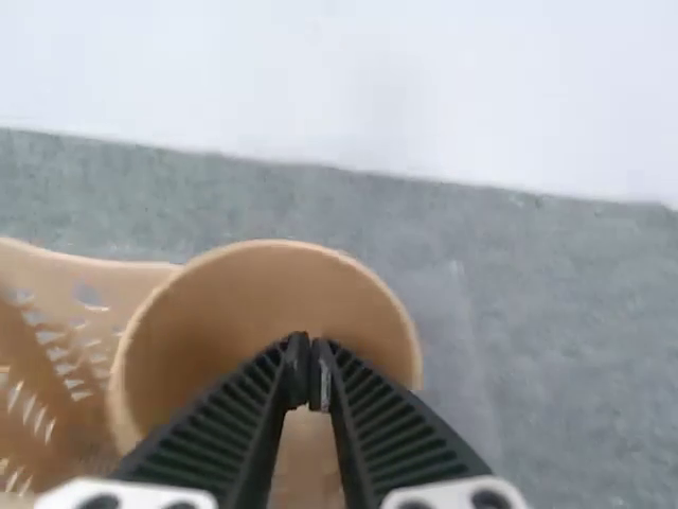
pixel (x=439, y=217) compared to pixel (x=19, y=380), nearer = pixel (x=19, y=380)
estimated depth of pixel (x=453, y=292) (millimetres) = 390
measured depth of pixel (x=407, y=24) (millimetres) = 357
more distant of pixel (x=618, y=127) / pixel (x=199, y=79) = pixel (x=618, y=127)
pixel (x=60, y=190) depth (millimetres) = 363
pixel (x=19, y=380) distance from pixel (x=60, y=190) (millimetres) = 219
